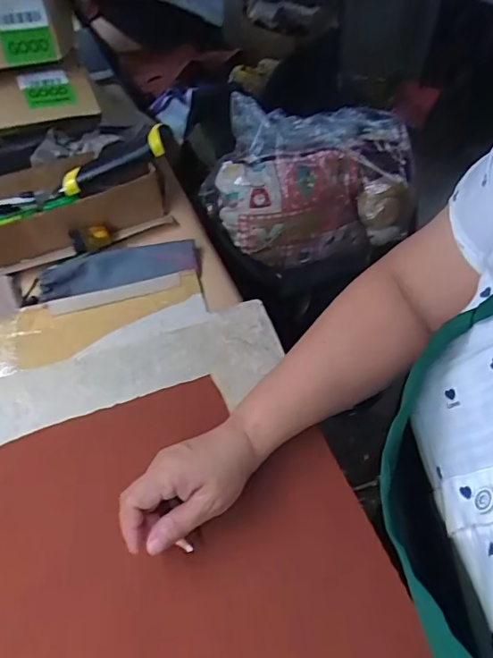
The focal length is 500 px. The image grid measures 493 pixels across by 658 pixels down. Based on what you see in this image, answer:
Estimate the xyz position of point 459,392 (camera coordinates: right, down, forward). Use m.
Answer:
(0.118, 0.035, 0.277)

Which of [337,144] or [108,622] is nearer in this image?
[108,622]

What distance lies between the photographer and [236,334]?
19.55 inches

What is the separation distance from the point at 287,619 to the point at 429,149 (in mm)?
1682

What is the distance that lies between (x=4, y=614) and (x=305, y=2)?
2.302 metres

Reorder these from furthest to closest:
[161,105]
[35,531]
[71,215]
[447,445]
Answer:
[161,105], [71,215], [35,531], [447,445]

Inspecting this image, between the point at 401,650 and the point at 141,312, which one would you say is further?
the point at 141,312

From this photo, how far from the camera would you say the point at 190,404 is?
0.456 meters

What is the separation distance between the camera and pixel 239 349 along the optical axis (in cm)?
49.0

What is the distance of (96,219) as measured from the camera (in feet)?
1.883

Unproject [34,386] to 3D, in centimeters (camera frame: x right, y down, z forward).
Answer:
(-19.7, 5.3, 46.5)

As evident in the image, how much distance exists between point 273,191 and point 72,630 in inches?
18.30

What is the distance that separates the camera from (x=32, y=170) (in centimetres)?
58.1

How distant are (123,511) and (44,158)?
425 mm

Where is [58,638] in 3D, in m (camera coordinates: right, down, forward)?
(-0.130, 0.214, 0.346)

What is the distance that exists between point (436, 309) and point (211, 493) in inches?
8.34

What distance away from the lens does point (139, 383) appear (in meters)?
0.470

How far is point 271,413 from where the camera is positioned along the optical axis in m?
0.389

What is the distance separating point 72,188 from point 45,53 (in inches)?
5.37

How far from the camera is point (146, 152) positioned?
1.839 ft

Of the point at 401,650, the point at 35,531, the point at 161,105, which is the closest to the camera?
the point at 401,650

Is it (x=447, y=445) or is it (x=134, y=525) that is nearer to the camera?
(x=447, y=445)

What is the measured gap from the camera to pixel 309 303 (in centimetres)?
64.1
